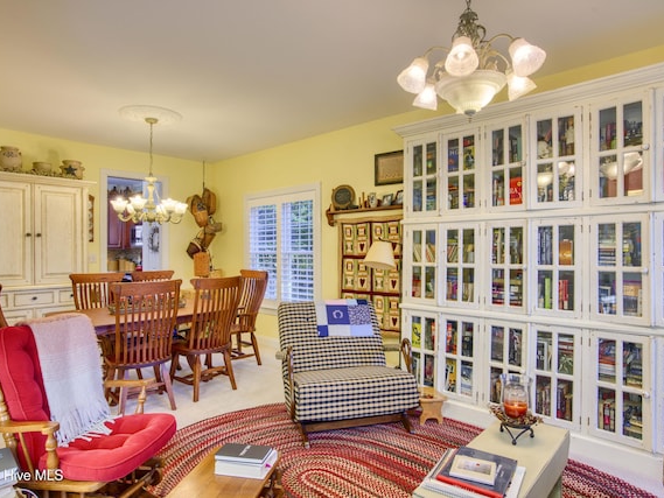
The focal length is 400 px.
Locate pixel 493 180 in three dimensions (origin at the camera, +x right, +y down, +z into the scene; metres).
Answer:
(1.23, -0.53, 3.04)

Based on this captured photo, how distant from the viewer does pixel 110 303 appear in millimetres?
3629

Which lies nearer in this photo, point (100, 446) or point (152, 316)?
point (100, 446)

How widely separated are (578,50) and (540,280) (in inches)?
62.9

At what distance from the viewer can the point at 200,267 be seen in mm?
5737

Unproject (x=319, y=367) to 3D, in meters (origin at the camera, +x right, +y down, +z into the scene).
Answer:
(-0.10, 0.93, 3.11)

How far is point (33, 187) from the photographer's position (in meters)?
4.22

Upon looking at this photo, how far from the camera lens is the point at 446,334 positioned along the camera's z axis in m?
3.24

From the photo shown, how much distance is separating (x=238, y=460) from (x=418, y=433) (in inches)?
64.4

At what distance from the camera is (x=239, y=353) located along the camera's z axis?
4.51m

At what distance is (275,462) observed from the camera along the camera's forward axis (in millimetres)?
1741

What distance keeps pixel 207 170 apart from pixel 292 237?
209 cm

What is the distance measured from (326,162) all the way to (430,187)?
166 cm

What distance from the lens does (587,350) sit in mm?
2578

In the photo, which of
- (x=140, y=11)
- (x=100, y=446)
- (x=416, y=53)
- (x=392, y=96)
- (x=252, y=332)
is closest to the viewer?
(x=100, y=446)

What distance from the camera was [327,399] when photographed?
2662 mm

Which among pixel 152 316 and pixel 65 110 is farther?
pixel 65 110

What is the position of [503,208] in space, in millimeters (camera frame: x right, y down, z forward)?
(1277, -304, 2961)

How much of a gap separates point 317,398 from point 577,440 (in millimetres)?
1716

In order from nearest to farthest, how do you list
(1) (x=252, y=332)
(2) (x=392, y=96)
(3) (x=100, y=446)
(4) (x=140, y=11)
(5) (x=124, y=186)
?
1. (3) (x=100, y=446)
2. (4) (x=140, y=11)
3. (2) (x=392, y=96)
4. (1) (x=252, y=332)
5. (5) (x=124, y=186)

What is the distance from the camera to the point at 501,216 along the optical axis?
116 inches

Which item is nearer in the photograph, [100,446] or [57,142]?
[100,446]

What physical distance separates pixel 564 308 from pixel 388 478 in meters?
1.61
